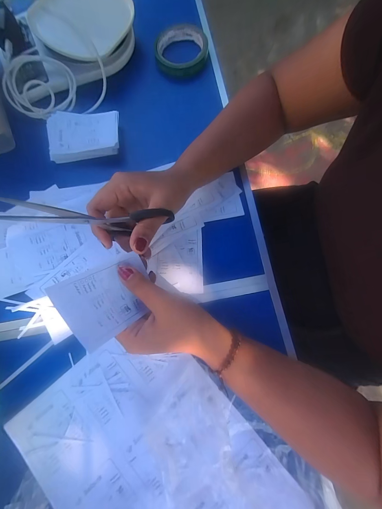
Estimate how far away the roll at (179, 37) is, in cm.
39.3
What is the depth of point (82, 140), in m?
0.352
